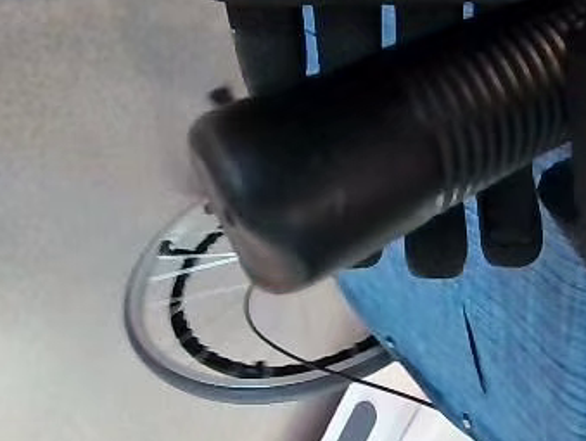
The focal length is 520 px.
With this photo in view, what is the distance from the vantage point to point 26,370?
93.0 cm

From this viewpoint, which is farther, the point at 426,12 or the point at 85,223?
the point at 85,223

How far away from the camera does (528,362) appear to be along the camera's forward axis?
9.88 inches

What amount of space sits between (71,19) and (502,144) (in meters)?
0.766

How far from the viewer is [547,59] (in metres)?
0.067

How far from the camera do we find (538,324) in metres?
0.226

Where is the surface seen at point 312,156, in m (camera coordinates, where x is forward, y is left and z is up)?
(0.069, -0.002, 0.009)

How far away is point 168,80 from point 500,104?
803 mm

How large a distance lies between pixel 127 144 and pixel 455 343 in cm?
64.8

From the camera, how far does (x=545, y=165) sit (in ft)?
0.314

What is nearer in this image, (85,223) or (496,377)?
(496,377)

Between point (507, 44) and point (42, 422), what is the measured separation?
1068mm

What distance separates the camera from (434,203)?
2.90 inches

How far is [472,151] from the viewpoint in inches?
2.79

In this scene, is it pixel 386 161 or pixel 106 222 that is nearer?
pixel 386 161

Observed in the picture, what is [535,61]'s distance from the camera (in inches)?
2.67

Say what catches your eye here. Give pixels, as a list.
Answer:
- wheel (235, 325)

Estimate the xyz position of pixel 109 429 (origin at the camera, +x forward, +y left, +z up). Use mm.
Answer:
(1059, 314, -367)
